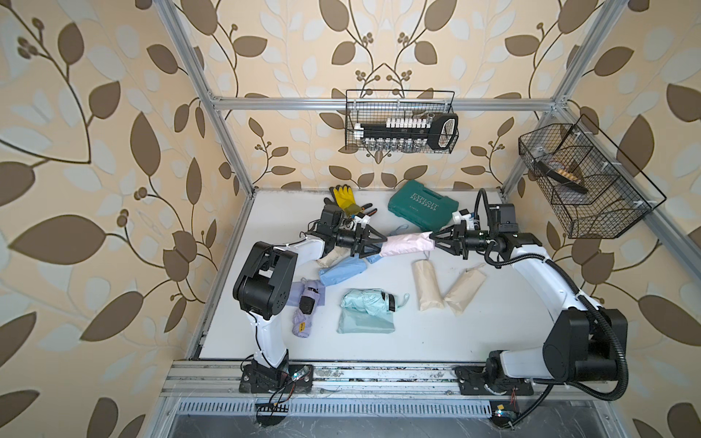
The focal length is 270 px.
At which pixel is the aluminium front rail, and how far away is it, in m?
(179, 379), 0.768 m
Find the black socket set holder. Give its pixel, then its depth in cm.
(437, 131), 85.3 cm
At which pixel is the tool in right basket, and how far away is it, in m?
(560, 176), 0.754 m
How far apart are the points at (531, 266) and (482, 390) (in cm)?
42.1
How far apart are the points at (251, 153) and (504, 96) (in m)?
0.980
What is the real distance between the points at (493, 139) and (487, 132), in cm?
4.8
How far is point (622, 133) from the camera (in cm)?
70.8
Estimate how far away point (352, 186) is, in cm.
124.1
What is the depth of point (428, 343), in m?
0.823
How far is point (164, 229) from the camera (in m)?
0.746
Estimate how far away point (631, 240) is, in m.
0.701
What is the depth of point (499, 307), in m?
0.883
